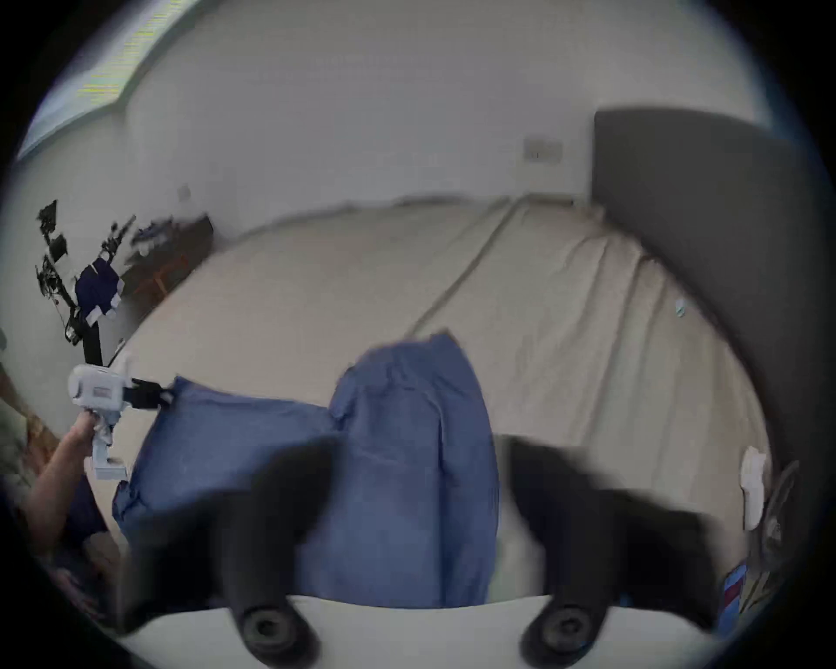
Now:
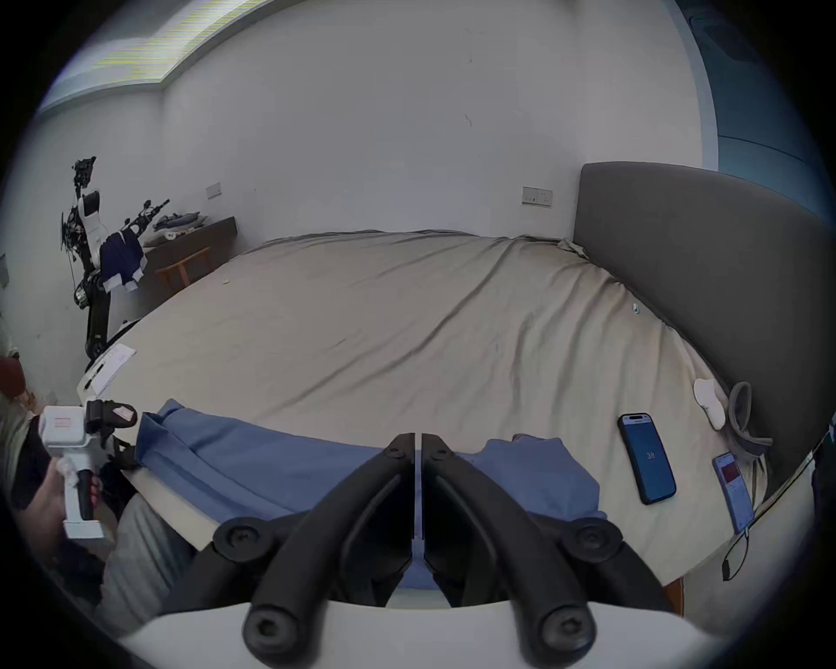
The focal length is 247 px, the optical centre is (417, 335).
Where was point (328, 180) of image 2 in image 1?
[291, 158]
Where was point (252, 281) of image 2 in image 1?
[206, 297]
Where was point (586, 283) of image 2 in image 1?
[613, 266]
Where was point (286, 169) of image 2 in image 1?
[245, 155]
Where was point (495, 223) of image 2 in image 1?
[493, 182]
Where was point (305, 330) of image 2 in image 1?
[224, 382]
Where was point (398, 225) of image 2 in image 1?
[376, 196]
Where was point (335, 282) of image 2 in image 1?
[275, 295]
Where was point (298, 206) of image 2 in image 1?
[265, 191]
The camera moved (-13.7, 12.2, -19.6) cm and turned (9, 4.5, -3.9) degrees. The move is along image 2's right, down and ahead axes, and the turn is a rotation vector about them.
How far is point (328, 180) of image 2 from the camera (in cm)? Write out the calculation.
Same point in image 1: (291, 158)
Lens distortion: too large to triangulate
Depth by eye ~ 121.3 cm
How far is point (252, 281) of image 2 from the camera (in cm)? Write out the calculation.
Same point in image 1: (206, 297)
Lens distortion: too large to triangulate
Depth by eye ~ 79.6 cm
